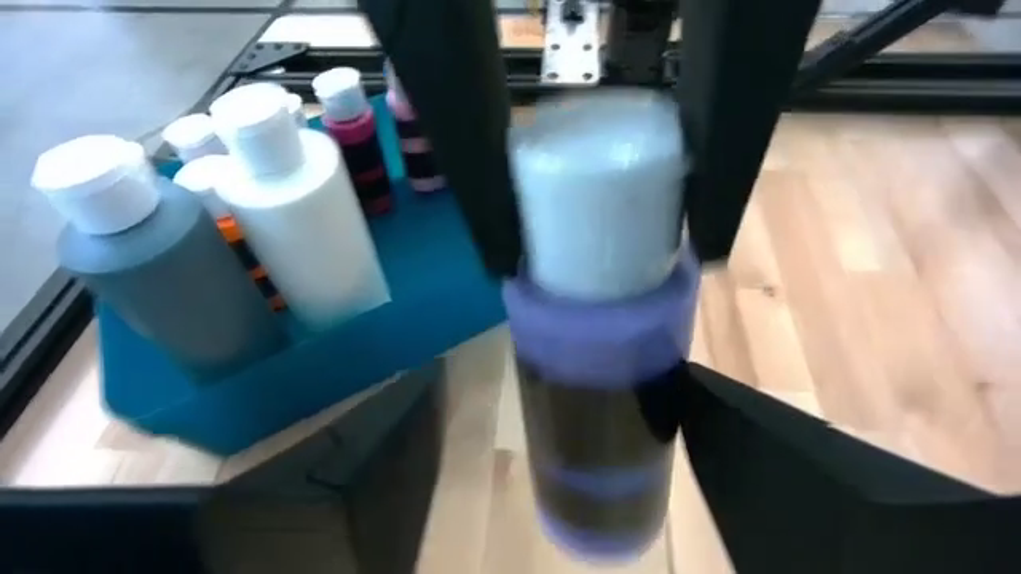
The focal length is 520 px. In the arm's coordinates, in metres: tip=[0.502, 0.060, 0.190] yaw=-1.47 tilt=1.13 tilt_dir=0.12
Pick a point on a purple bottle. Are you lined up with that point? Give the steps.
Purple bottle: pixel (603, 318)
Going straight down, the gripper lands at: (562, 381)
Error right in the image ~ 0.005 m
Error up in the image ~ -0.015 m (as if seen from straight overhead; perspective puts the point's pixel above the landing spot)
Image right, in the arm's axes = (cos(yaw), sin(yaw)) = (cos(-1.47), sin(-1.47)) = (0.101, -0.995)
Image up, in the arm's axes = (-sin(yaw), cos(yaw)) = (0.995, 0.101)
Move = error right * image right + error up * image up = 0.005 * (0.101, -0.995) + (-0.015) * (0.995, 0.101) = (-0.014, -0.006) m
New position = tip + move = (0.502, 0.060) + (-0.014, -0.006) = (0.488, 0.054) m
Distance to move = sqrt((-0.014)**2 + (-0.006)**2) = 0.015 m
Lined up (within 0.02 m)? 0.015 < 0.02, so yes
